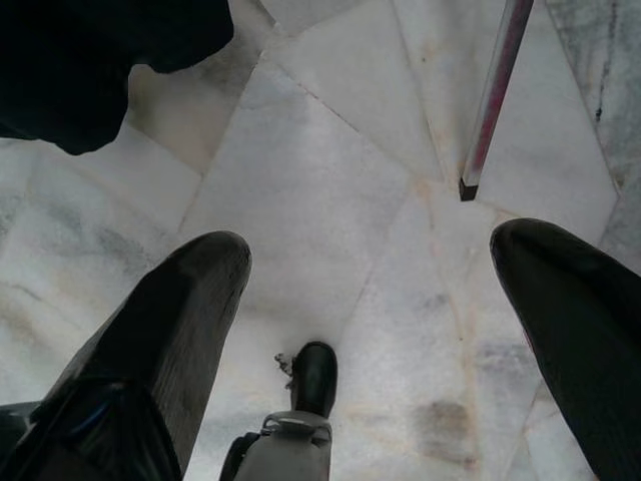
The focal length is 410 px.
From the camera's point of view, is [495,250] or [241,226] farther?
[241,226]

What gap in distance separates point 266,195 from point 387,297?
10.17 inches

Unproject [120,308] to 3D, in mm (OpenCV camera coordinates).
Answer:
(-34, 12, 68)

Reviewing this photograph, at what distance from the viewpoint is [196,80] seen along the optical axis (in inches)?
27.22

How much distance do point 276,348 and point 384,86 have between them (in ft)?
1.530

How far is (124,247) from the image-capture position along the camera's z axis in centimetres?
68.7

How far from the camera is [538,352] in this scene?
3.34 inches

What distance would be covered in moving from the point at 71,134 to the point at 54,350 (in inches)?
16.11

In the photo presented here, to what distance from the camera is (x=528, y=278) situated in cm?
8.6

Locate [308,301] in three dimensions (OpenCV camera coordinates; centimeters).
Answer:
(-2.1, 10.9, 66.7)

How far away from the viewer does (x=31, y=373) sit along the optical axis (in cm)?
69.0

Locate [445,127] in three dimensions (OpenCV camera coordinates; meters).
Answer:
(0.202, -0.174, 0.664)

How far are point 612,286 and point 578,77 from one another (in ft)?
2.463

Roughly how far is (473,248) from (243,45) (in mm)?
511

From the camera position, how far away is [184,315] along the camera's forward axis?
0.213 feet

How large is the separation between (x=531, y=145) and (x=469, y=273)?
231mm

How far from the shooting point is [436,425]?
0.650m

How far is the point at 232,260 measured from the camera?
0.092 meters

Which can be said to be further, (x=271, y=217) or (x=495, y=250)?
(x=271, y=217)

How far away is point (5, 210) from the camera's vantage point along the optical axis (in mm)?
702

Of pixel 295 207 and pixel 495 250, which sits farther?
pixel 295 207
